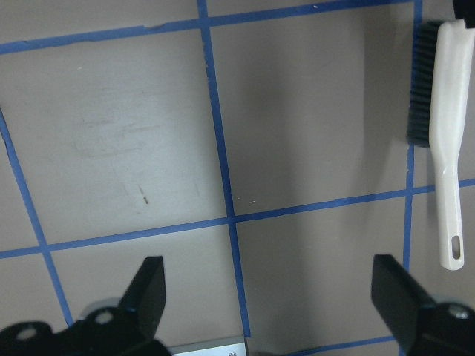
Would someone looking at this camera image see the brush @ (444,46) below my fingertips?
no
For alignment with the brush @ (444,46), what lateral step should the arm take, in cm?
right 19.0 cm
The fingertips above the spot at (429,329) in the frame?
yes
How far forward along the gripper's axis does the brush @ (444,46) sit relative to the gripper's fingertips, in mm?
about 233 mm
